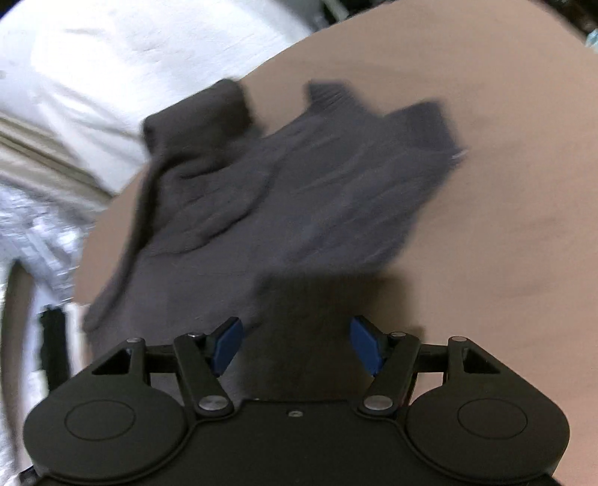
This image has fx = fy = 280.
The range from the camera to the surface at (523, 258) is 0.115 m.
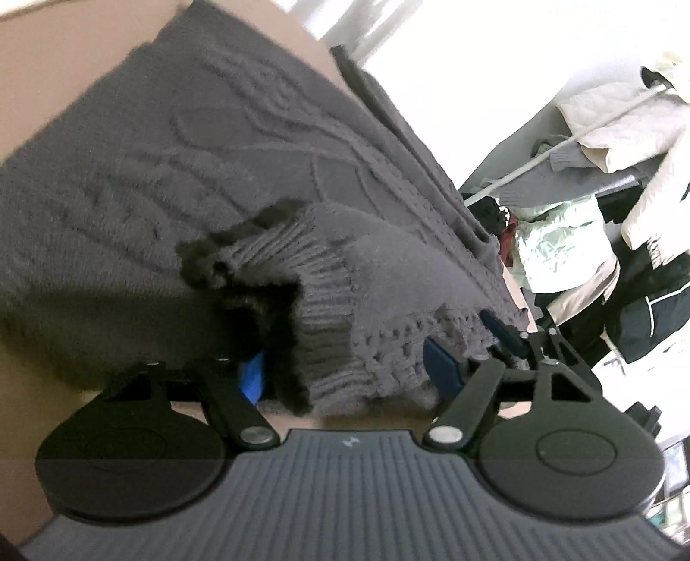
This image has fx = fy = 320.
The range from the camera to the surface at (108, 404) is 0.064 m.
